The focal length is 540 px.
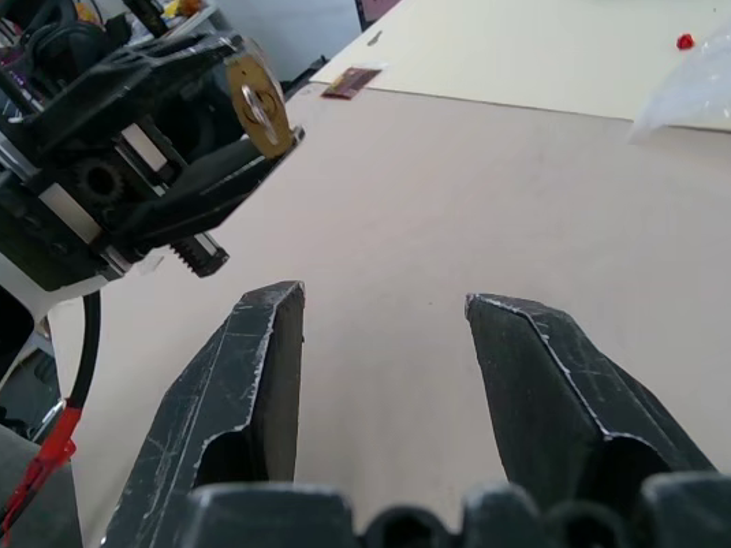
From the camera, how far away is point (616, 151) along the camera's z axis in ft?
0.98

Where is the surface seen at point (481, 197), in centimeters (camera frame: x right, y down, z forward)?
(7.0, -4.6, 33.0)

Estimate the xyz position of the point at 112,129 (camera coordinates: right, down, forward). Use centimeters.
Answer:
(-6.7, -3.8, 13.9)

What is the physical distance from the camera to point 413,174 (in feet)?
1.27

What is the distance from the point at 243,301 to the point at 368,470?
16.6 centimetres

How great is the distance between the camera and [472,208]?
327 millimetres

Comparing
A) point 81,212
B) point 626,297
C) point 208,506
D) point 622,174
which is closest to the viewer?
point 208,506

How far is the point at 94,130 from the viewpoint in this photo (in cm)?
13.9

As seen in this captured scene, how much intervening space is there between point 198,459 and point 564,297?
0.22 m

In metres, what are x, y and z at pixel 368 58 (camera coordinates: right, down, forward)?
(0.003, -0.245, 0.610)

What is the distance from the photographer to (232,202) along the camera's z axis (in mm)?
150

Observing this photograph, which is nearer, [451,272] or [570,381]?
[570,381]

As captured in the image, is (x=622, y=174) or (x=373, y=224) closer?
(x=622, y=174)

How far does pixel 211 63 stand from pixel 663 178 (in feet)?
0.77

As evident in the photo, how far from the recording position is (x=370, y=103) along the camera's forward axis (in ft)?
1.71

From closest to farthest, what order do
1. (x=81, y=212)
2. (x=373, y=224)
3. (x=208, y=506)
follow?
(x=208, y=506)
(x=81, y=212)
(x=373, y=224)

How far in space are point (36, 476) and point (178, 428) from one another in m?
0.24

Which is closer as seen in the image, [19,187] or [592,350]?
[592,350]

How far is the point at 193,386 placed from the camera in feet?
0.22

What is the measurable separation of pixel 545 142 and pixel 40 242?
28.5cm

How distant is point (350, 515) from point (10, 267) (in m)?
0.14

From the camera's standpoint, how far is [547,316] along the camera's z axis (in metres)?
0.08

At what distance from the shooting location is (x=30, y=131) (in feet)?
0.47
